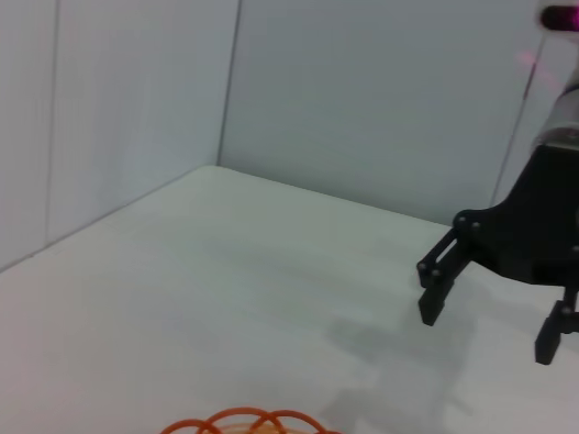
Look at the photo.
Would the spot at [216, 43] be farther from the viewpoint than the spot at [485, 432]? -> Yep
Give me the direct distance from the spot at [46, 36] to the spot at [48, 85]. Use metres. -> My estimate is 0.040 m.
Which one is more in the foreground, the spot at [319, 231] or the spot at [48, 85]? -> The spot at [48, 85], it seems.
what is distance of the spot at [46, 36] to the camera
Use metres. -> Roughly 0.535 m.
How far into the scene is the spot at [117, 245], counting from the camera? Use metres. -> Looks like 0.666 m.
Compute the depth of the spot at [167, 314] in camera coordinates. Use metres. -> The spot at [167, 314] sits about 0.562 m away.
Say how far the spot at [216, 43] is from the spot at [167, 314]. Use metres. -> That's roughly 0.406 m.
